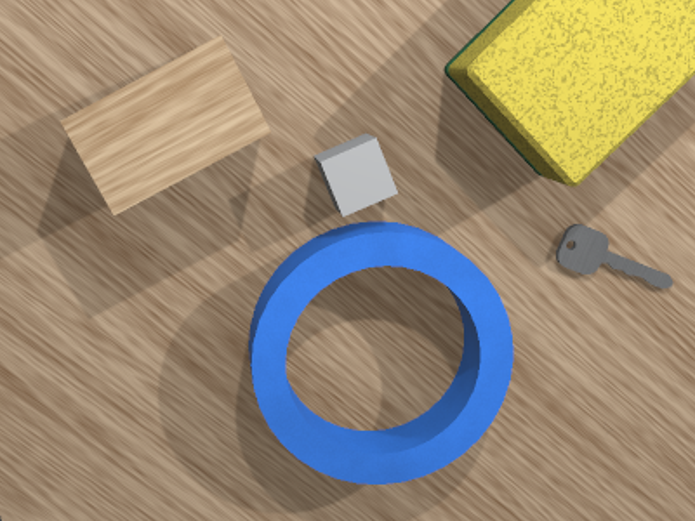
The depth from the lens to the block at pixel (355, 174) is 0.359 m.
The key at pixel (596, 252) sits 0.400 m from the camera.
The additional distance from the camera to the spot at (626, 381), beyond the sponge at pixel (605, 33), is 0.069 m.
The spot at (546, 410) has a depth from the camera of 0.415 m.
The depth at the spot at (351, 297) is 0.392 m.
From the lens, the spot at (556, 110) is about 0.351 m away.
